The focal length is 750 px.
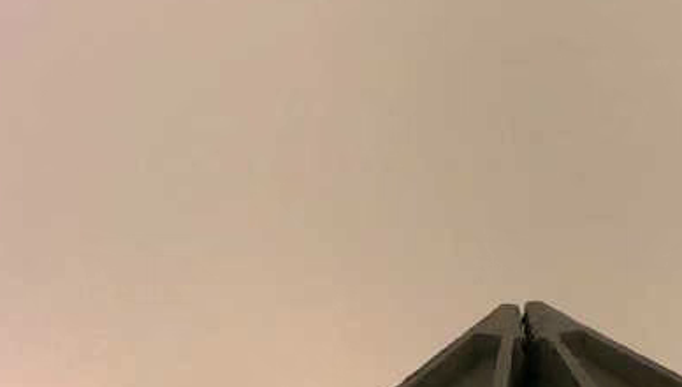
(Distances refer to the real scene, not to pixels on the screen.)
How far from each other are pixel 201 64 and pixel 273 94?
56mm

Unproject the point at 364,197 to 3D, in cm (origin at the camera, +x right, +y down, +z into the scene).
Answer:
(2.0, 0.3, 58.4)

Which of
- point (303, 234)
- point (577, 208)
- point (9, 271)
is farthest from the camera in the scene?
point (9, 271)

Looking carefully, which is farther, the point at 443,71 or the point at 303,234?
the point at 303,234

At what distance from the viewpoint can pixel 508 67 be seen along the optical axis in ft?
1.727

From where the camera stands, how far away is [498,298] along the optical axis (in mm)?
583

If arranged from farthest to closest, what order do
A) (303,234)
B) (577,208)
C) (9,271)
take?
(9,271)
(303,234)
(577,208)

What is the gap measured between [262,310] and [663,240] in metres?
0.327

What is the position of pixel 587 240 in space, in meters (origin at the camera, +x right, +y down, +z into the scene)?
(0.190, 0.036, 0.553)

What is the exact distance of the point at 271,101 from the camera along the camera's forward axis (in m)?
0.577

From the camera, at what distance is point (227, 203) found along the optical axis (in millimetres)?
611

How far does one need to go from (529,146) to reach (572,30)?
0.090 meters

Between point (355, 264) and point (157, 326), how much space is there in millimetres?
179

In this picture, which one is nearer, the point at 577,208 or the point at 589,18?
the point at 589,18

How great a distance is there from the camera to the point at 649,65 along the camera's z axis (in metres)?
0.501

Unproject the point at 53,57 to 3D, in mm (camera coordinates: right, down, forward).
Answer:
(-208, -101, 602)

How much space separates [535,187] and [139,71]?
1.008ft

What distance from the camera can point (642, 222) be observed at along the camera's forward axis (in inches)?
21.17

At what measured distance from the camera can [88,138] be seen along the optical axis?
61.7 cm

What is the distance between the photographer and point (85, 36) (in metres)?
0.592

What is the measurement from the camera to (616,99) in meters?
0.514

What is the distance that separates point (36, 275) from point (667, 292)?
0.510 meters

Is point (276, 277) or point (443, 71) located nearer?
point (443, 71)
